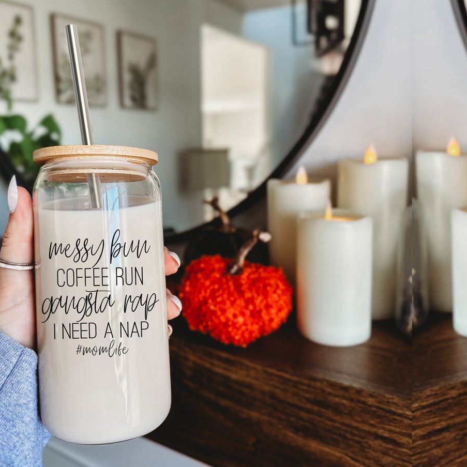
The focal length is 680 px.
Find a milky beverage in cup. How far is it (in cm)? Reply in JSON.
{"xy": [100, 293], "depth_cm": 40.2}
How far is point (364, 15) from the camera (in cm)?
59.9
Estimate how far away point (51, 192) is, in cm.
41.9
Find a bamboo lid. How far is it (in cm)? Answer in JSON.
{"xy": [92, 153], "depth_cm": 39.7}
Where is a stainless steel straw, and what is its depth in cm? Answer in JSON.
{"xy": [83, 108], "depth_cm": 43.6}
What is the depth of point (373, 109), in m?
0.612
